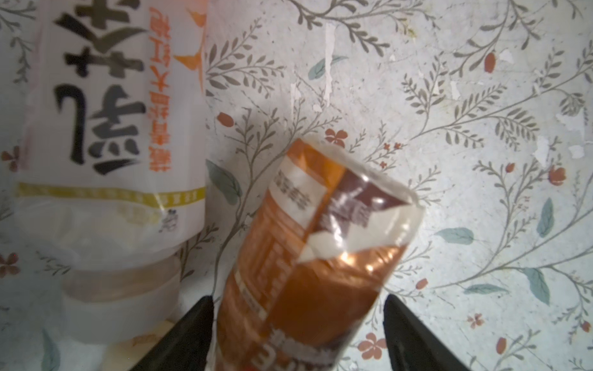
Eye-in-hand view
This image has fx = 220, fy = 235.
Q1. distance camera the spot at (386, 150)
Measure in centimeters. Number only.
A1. 12.8

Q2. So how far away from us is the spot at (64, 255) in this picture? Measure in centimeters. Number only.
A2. 7.6

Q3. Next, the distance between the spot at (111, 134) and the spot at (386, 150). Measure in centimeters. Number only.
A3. 12.7

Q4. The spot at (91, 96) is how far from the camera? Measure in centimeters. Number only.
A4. 6.7

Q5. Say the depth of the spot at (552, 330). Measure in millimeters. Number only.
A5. 145

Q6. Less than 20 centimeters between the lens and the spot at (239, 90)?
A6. Yes

